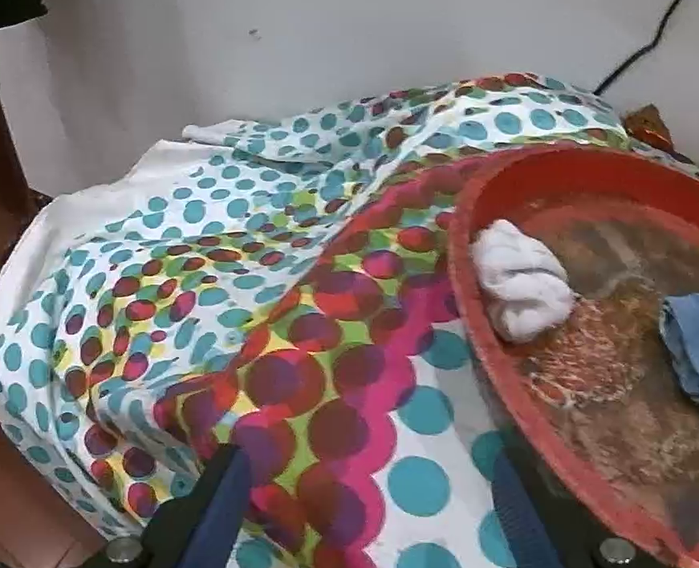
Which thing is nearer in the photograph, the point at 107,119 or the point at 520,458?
the point at 520,458

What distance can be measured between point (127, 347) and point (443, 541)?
0.851 ft

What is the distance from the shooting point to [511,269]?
213mm

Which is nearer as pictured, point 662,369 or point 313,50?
point 662,369

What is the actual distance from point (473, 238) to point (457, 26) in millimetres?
372

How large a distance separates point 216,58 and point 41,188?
811 mm

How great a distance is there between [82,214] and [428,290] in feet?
1.378

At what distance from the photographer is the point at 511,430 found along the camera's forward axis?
0.169 meters

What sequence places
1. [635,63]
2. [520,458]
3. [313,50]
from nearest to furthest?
[520,458]
[635,63]
[313,50]

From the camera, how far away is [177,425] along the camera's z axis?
21.3cm

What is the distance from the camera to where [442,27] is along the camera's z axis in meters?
0.493

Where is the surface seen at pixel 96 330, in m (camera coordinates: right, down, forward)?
(-0.198, 0.034, 0.349)

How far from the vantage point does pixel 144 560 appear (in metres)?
0.070

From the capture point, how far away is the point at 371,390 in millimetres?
201

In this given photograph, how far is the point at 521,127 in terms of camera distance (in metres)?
0.380

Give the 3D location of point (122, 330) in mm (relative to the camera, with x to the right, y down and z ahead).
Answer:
(-168, 32, 336)

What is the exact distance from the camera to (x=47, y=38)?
30.99 inches
